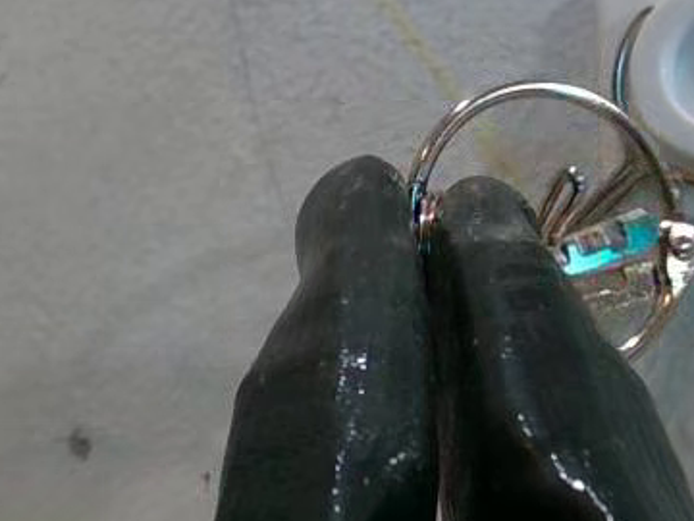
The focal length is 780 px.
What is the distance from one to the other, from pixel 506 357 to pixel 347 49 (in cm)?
11.0

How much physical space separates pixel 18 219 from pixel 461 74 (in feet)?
0.48

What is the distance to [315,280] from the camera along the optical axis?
7.5 centimetres

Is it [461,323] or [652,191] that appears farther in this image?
[652,191]

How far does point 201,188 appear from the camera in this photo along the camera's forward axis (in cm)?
18.4

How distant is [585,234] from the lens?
0.415 ft

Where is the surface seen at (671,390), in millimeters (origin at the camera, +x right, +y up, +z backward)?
(50, -20, -122)

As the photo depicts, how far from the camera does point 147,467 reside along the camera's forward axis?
0.19 m

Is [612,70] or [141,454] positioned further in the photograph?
[141,454]

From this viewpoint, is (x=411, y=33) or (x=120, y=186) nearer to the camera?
(x=411, y=33)

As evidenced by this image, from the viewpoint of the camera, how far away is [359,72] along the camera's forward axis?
159 millimetres

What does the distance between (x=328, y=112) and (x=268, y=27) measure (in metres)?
0.03

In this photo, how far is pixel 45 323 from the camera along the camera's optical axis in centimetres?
21.7

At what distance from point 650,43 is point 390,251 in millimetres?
69

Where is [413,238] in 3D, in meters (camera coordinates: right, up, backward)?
(0.007, 0.003, -0.087)

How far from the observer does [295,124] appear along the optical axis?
169 mm

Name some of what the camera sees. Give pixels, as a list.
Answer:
- key ring [534,147]

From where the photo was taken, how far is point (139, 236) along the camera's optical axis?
0.20 metres
